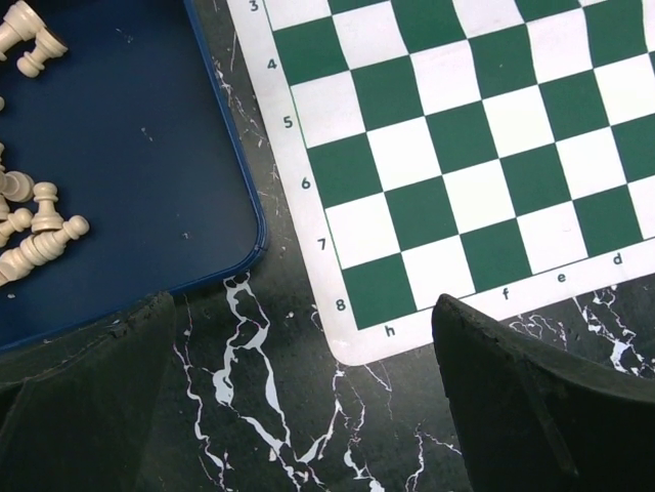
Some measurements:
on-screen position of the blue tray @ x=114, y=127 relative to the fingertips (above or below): Above
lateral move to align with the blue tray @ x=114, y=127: 111 millimetres to the left
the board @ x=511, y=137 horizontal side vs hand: Right
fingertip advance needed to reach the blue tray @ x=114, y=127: 136 millimetres
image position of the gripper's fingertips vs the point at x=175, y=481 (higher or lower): Higher
